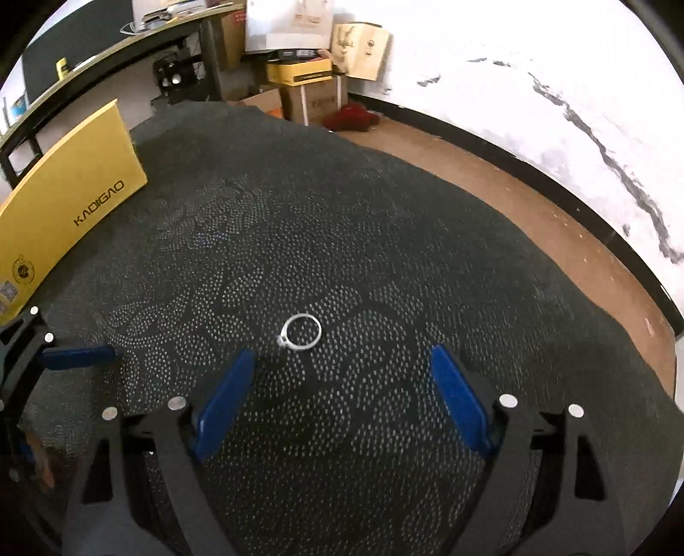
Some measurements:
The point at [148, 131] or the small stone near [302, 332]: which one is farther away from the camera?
the point at [148, 131]
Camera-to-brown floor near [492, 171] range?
approx. 1020 millimetres
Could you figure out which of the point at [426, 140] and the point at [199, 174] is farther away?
the point at [426, 140]
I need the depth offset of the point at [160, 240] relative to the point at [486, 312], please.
approx. 37 millimetres
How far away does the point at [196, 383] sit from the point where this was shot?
approx. 110 millimetres
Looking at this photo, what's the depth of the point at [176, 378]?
approx. 111 millimetres
